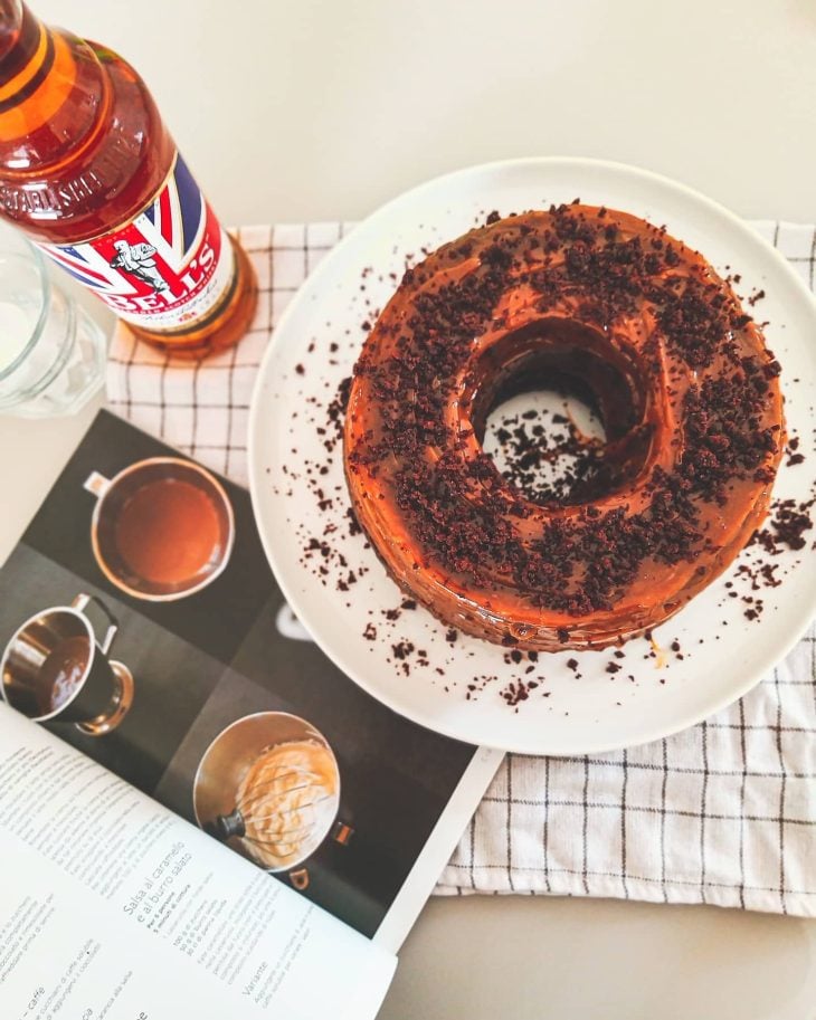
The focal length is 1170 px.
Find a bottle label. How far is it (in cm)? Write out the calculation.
Position in the image: (159, 259)
Opposite edges: (87, 286), (226, 235)
Apparent size = sqrt((226 - 87)^2 + (286 - 235)^2) = 148 px
Actual size ≈ 7.0 cm
Distance from the camera = focal length * actual size / apparent size = 1170 * 7.0 / 148 = 55.3 cm
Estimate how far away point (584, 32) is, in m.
0.664
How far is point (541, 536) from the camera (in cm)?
52.7
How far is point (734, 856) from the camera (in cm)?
59.2
